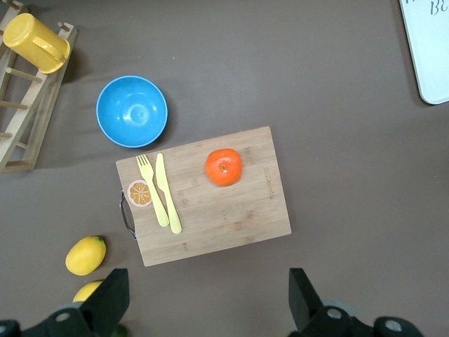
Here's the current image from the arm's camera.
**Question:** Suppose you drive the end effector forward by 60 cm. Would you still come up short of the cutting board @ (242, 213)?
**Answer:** no

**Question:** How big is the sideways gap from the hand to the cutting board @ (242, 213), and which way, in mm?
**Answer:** About 43 mm right, I think.

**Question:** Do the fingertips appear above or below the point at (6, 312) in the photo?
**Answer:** In the photo, the fingertips are above the point at (6, 312).

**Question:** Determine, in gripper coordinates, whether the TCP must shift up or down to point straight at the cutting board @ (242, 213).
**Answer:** Move the gripper down.

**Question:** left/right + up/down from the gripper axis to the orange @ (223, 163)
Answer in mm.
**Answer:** It's 3 mm right and 47 mm up in the gripper's frame.

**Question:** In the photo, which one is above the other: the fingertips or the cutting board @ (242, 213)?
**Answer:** The cutting board @ (242, 213) appears above the fingertips in the photo.

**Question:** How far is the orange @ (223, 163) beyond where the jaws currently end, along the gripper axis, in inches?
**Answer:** 14.2 in along the approach axis.

